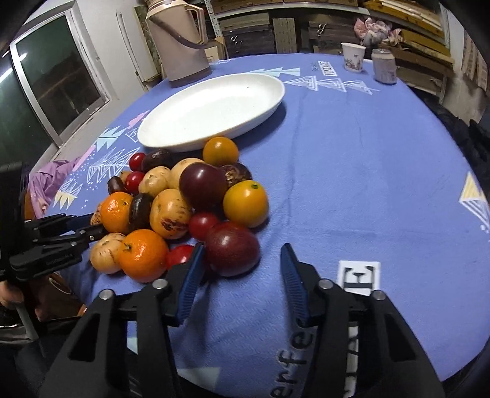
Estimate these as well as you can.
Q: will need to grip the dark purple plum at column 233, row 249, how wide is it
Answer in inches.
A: Roughly 1.4 in.
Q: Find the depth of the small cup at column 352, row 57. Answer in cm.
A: 33.3 cm.
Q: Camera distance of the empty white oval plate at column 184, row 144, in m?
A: About 0.204 m from the camera.
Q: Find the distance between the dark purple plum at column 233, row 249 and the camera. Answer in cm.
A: I'd estimate 11.6 cm.
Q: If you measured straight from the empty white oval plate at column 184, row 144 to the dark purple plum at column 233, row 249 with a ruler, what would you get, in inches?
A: Best guess: 5.7 in.
